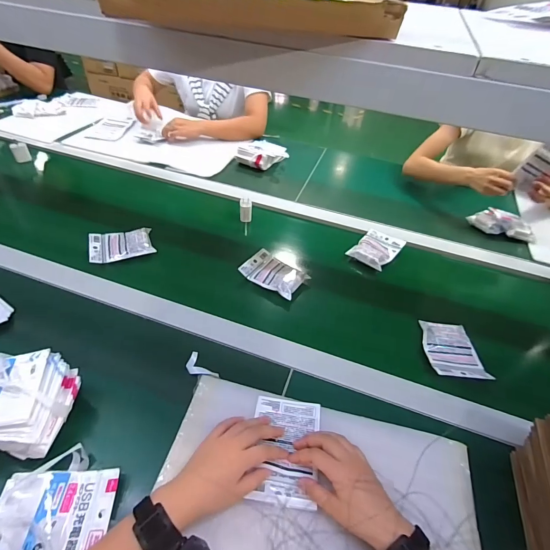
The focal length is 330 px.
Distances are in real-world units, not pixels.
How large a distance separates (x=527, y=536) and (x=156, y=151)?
1205 millimetres

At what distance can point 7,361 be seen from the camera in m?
0.468

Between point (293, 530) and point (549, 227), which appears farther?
point (549, 227)

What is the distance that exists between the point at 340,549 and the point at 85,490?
32.5cm

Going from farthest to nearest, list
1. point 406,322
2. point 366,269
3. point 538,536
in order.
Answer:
point 366,269 > point 406,322 > point 538,536

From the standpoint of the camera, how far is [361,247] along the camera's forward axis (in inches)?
31.79

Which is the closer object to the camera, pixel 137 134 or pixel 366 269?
pixel 366 269

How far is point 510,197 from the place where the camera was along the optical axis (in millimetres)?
1022

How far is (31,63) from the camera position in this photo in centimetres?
124.7

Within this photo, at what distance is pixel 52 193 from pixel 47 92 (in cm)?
39.9

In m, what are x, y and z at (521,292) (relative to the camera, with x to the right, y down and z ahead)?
(0.676, 0.047, 0.914)

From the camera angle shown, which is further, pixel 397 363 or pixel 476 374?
pixel 397 363

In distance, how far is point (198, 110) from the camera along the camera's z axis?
1.287 m

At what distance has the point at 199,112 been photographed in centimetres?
127.8

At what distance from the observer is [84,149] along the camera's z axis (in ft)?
3.488

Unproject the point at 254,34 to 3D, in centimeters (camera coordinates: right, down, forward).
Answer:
(-1.8, -21.4, 29.7)

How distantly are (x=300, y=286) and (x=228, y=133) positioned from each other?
0.749 metres

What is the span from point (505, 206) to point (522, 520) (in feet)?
2.882

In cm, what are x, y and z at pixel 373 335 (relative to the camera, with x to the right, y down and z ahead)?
(22.3, 13.8, 76.0)

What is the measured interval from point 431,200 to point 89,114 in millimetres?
1276

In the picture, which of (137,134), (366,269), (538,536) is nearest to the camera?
(538,536)

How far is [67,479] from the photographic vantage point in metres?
0.432

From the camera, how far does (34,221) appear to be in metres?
1.503
